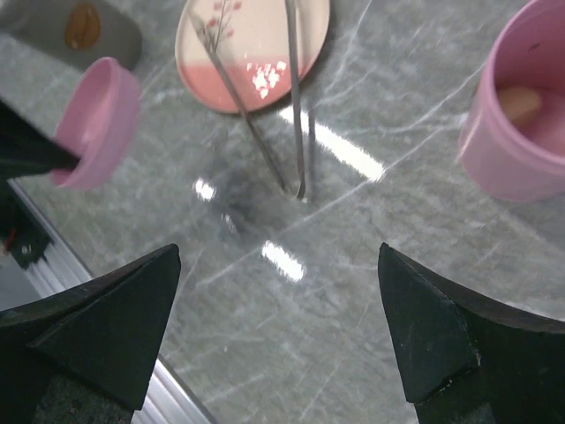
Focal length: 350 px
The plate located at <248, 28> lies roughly 37.1 centimetres from the fingertips.
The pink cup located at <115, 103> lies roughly 18.5 centimetres from the fingertips.
